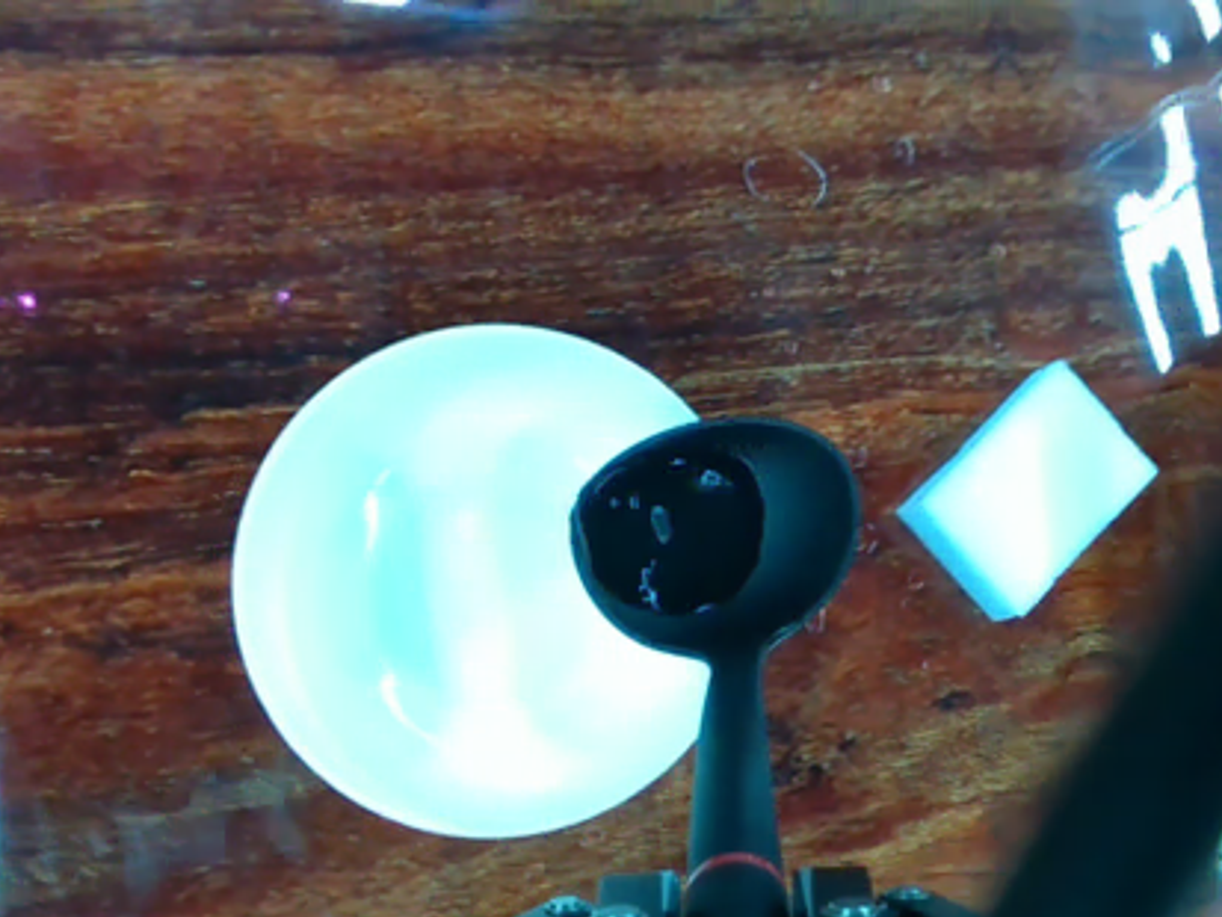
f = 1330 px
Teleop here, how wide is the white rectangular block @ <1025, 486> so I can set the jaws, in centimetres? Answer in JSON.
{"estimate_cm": 7.4}
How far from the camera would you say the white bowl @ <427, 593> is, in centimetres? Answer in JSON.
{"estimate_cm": 53.9}
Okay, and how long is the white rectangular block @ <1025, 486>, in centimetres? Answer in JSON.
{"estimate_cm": 10.7}
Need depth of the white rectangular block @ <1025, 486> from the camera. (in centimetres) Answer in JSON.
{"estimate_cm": 60.1}
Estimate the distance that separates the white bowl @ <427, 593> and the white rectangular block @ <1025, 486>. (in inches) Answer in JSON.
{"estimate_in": 10.5}
